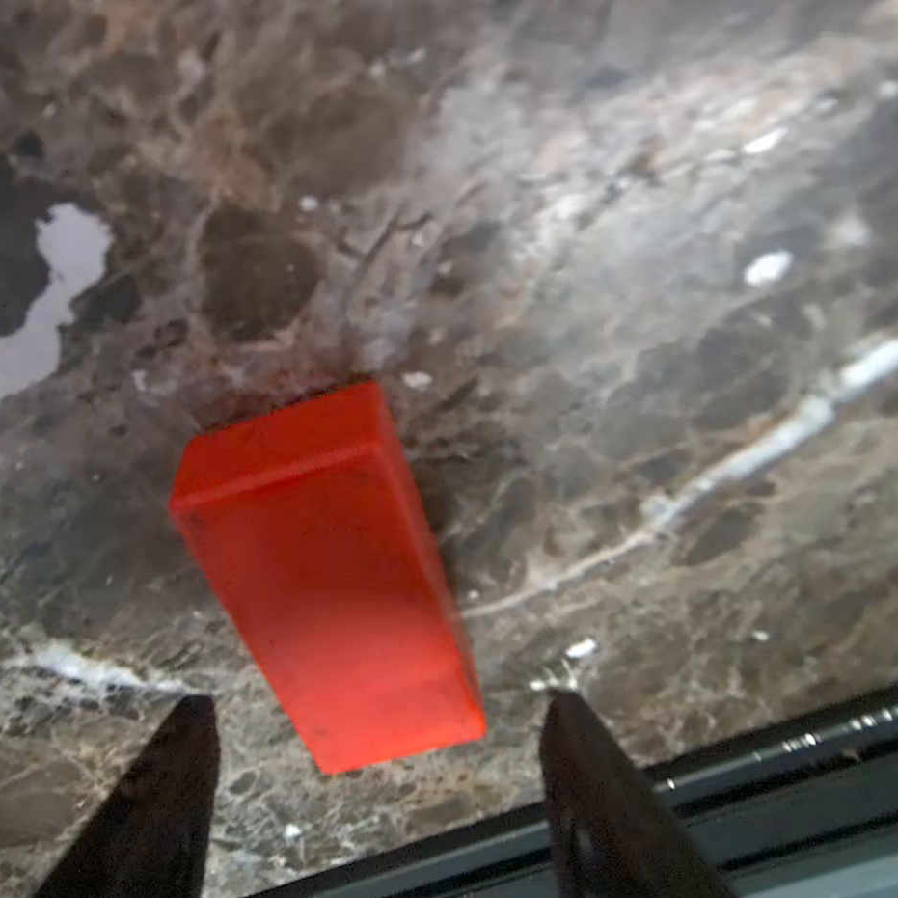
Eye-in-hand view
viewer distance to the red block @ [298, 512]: 8.4 centimeters
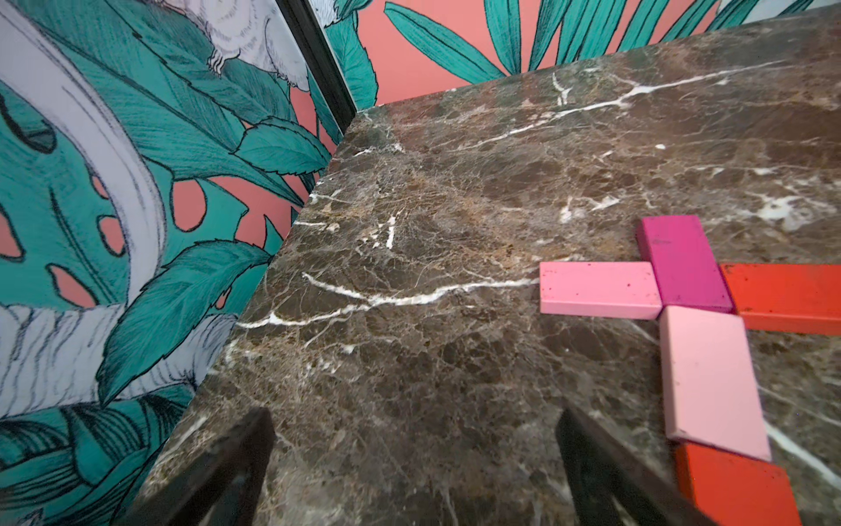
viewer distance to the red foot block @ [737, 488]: 11.6 centimeters
